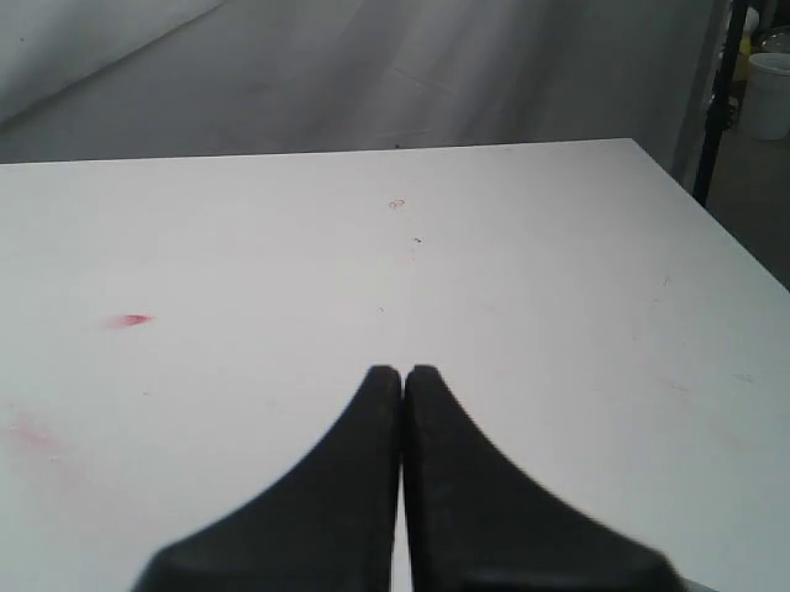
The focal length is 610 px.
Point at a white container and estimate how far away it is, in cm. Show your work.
Pixel: (770, 93)
Edges: (764, 53), (764, 139)
Size in pixels = 139 - 53 = 86 px
True size: about 35.6 cm
Depth = focal length * true size / size in pixels = 610 * 35.6 / 86 = 252.5 cm
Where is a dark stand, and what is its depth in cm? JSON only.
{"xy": [723, 99], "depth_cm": 91.2}
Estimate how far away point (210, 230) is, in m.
0.535
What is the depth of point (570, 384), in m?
0.372
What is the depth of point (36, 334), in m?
0.418
